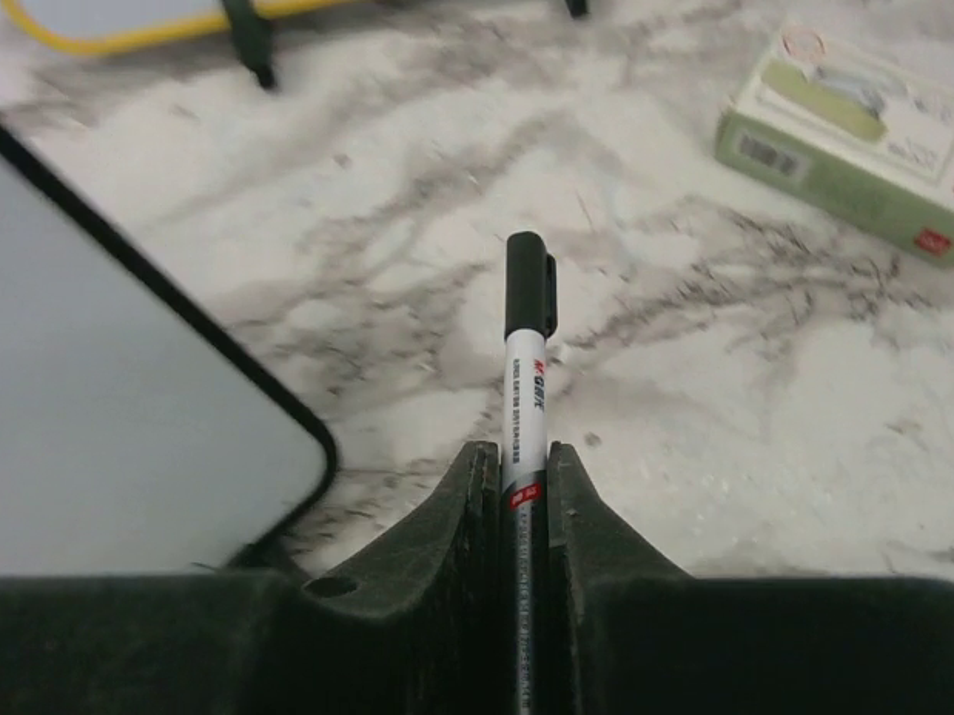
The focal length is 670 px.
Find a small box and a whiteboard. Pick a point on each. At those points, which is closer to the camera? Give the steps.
Small box: at (866, 139), depth ~ 26.1 cm
Whiteboard: at (108, 453), depth ~ 18.4 cm
Comparison: 18.4 < 26.1
Closer: whiteboard
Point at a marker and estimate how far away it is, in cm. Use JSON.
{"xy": [530, 265], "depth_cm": 18.0}
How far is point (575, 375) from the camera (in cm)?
26.7
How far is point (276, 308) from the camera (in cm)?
27.5
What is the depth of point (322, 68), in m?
0.31
